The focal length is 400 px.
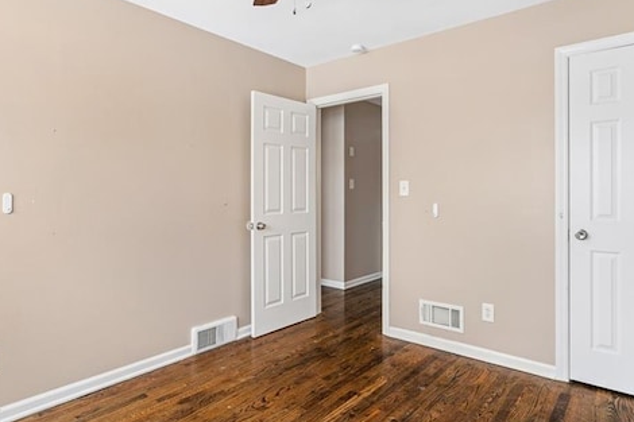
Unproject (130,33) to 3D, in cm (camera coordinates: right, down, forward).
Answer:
(-125, -119, 260)

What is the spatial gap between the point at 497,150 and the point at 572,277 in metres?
0.95

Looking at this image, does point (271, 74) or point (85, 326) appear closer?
point (85, 326)

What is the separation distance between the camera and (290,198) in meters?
3.62

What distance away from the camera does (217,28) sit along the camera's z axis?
300 cm

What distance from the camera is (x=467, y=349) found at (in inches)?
119

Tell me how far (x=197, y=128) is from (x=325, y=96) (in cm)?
133

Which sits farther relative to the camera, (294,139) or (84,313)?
(294,139)

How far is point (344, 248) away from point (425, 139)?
2119 millimetres

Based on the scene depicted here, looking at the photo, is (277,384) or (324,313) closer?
(277,384)

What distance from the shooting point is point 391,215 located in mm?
3363

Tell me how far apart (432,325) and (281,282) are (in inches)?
51.5

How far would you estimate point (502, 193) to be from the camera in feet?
9.18

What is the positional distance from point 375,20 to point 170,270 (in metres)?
2.34

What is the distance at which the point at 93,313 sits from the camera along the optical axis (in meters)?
2.51

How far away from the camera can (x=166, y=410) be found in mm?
2311

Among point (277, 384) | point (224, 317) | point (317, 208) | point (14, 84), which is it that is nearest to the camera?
point (14, 84)

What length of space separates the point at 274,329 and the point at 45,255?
1.87 m

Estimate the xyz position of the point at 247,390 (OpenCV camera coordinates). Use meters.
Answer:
(-0.43, 1.09, 2.52)

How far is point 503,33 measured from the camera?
2.73m

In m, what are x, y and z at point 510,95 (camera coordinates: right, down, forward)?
(1.34, -0.81, 2.73)

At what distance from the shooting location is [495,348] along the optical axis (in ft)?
9.46

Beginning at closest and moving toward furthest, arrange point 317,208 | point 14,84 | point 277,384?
1. point 14,84
2. point 277,384
3. point 317,208
